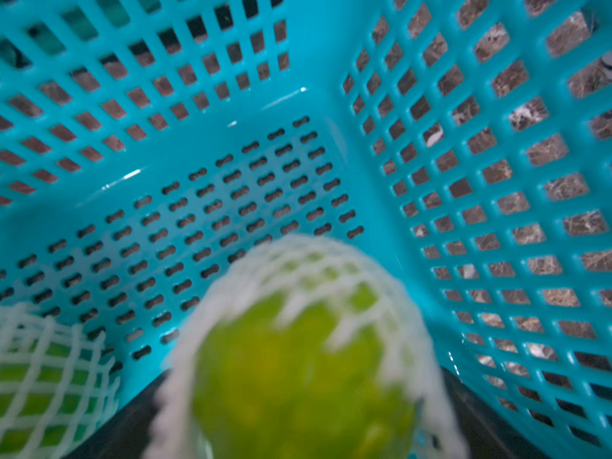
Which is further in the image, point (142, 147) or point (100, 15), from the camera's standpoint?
point (142, 147)

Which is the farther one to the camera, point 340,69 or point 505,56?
point 340,69

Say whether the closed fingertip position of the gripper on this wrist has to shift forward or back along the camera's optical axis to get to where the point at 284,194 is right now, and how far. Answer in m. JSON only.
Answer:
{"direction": "forward", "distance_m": 0.039}

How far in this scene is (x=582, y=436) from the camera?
0.095 m

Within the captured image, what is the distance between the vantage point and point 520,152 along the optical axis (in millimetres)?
74

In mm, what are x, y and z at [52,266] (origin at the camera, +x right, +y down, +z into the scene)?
(-124, 17, 122)

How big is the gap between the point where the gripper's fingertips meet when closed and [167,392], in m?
0.046

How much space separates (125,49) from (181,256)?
8.1 cm

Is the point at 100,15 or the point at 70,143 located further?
the point at 70,143

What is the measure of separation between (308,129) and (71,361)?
0.475 feet

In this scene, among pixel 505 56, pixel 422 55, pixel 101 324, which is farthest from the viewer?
pixel 101 324

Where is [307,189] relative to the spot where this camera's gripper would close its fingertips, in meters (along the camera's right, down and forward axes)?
(0.002, -0.072, 0.040)

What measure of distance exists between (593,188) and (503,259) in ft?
0.110

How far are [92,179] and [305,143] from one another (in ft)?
0.345

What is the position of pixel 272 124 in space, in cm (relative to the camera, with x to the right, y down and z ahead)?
(-1.8, -5.1, 13.6)

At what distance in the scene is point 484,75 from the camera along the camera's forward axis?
0.243 ft

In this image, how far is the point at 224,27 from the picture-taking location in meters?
0.115

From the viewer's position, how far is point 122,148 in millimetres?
130

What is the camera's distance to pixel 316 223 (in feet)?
0.434

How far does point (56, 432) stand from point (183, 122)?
0.128 m

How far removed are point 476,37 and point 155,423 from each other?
0.131 meters

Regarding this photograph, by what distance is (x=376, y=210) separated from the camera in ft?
0.438

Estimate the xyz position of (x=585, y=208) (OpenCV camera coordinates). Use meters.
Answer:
(0.071, -0.005, 0.067)

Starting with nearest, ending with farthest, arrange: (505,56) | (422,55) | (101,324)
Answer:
(505,56)
(422,55)
(101,324)

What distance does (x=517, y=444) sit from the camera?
0.195 ft

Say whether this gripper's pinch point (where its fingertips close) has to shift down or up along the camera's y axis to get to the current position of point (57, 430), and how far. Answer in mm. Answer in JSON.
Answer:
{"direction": "down", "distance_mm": 17}

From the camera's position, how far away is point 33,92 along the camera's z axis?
0.287 feet
